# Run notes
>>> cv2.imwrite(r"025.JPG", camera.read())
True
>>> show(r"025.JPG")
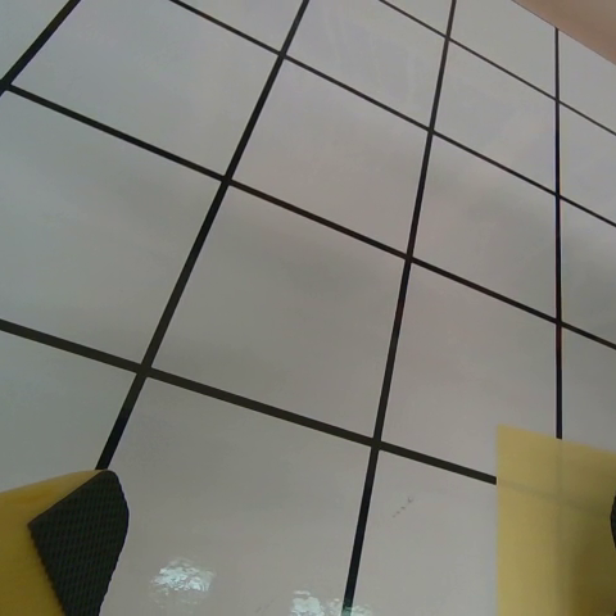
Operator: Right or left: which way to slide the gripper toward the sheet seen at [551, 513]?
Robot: right
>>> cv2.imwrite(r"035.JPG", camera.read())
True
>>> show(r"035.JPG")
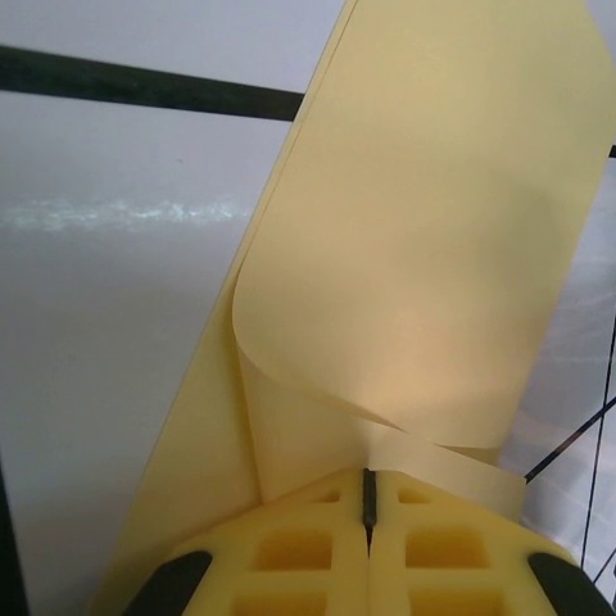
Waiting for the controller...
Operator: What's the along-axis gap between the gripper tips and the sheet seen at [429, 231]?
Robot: 26 millimetres
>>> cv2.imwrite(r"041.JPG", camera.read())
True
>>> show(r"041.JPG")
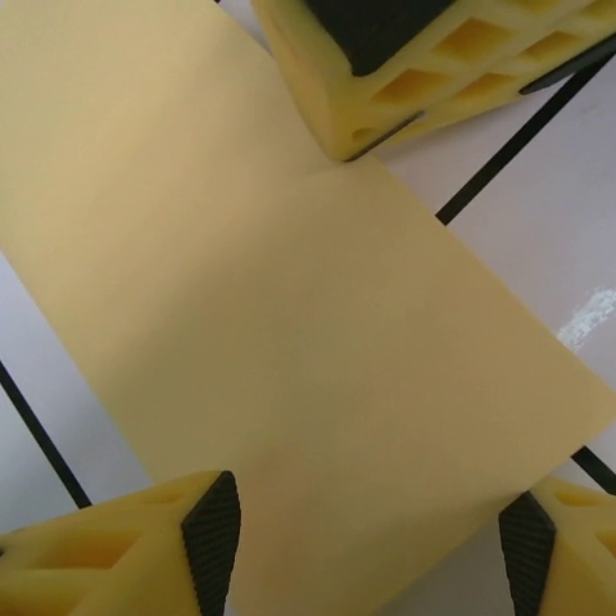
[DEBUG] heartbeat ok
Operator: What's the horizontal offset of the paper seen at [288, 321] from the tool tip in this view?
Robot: 20 millimetres to the left
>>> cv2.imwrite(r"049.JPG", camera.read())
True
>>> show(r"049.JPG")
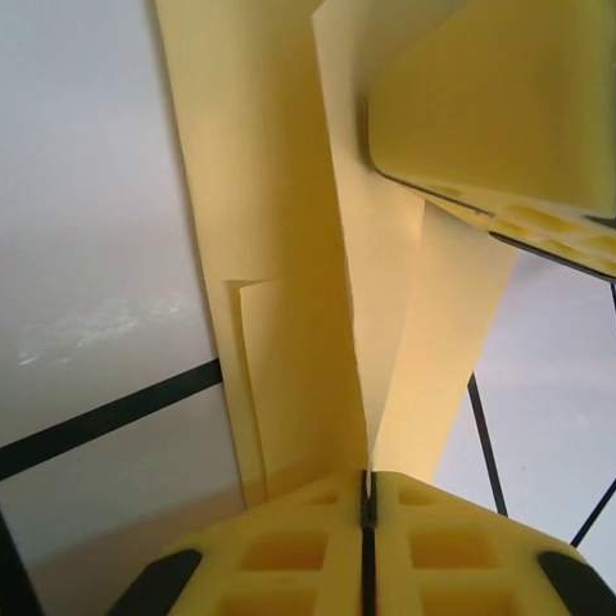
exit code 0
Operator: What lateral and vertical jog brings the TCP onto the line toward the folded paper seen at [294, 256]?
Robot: 14 millimetres to the left / 40 millimetres up
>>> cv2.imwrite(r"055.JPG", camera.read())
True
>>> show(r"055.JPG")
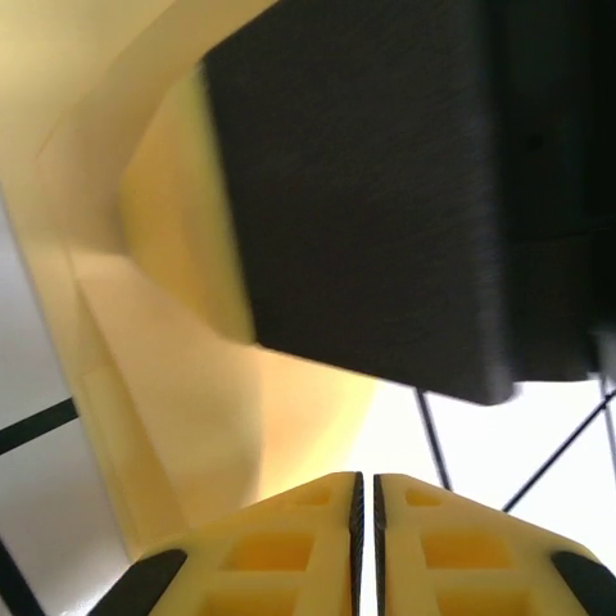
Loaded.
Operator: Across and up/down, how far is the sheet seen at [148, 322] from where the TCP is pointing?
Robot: 44 millimetres to the left / 26 millimetres up
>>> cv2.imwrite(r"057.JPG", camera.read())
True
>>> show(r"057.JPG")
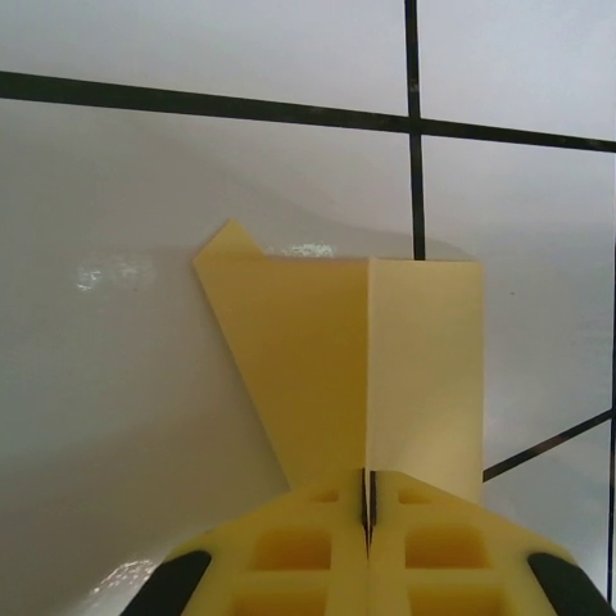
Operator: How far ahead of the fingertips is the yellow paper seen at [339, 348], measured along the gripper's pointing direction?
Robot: 30 millimetres
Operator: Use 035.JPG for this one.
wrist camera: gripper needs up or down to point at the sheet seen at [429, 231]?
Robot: up
